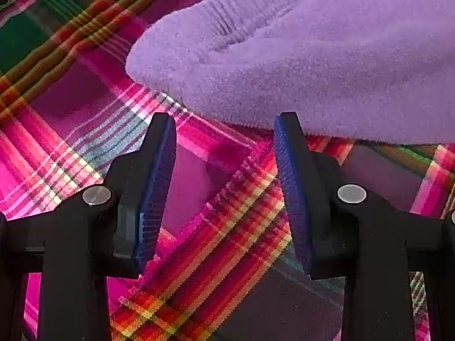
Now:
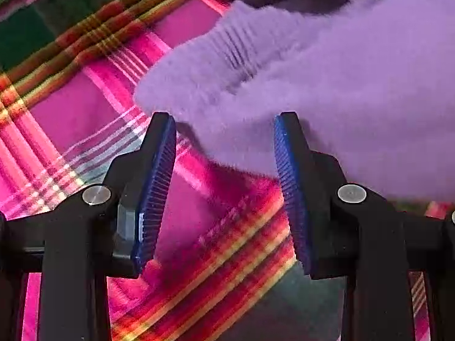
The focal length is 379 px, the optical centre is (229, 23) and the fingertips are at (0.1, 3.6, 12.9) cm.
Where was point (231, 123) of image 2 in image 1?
[222, 77]
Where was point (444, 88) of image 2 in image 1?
[431, 32]
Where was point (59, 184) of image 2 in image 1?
[63, 168]
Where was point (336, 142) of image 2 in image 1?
[327, 89]
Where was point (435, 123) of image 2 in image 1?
[427, 66]
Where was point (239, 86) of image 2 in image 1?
[227, 47]
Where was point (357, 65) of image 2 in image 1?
[340, 19]
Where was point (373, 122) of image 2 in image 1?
[362, 66]
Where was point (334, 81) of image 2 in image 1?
[319, 34]
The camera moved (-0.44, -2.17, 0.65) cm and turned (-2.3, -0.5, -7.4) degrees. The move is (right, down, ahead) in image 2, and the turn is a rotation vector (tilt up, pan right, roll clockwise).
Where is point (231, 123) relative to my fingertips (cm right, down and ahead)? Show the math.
Match in image 1: (222, 77)
Lens distortion: small
Without the rotation = (222, 77) rotated by (2.3, 0.5, 7.4) degrees = (219, 60)
Shift in y = 60 - 123 = -63 px
Pixels from centre = 60 - 23 = 37 px
Depth = (focal length * move down - pixels from centre * move ahead) / shift = (379 * (-2.17) - 37 * 0.65) / (-63) = (-822.43 - 24.05) / (-63) = -846.48 / (-63) = 13.4 cm
Right of the camera = (x - centre x) * depth / focal length = (231 - 229) * 13.4 / 379 = 0.1 cm
Down from the camera = (y - centre y) * depth / focal length = (123 - 23) * 13.4 / 379 = 3.5 cm
Offset = (right, down, depth) - fingertips = (0.1, 3.5, 13.4) - (0.1, 3.6, 12.9) = (0.0, -0.1, 0.5) cm
Between the fingers? yes
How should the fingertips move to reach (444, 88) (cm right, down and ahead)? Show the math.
Match in image 1: (431, 32)
Lens distortion: too large to triangulate
Depth ≈ 15.3 cm
Right of the camera ≈ 9.9 cm
Down from the camera ≈ 3.0 cm
Offset = (right, down, depth) - fingertips = (9.9, 3.0, 15.3) - (0.1, 3.6, 12.9) = (9.8, -0.6, 2.4) cm
Between the fingers? no
